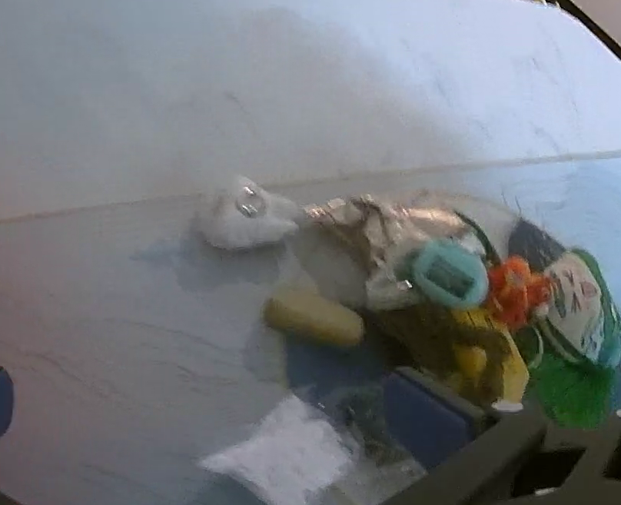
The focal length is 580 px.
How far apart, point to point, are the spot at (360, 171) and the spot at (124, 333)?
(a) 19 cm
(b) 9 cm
(a)
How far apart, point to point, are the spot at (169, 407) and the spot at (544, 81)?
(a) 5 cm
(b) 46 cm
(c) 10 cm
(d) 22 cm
(b)
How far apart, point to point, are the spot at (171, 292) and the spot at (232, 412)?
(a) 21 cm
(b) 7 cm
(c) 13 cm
(b)
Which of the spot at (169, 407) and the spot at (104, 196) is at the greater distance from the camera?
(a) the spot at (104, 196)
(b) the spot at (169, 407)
(a)
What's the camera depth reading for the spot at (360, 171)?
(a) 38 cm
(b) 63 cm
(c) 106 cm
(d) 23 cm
(a)
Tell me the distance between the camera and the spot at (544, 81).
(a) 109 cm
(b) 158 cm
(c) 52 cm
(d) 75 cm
(c)
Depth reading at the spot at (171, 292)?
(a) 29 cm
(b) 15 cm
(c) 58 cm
(a)
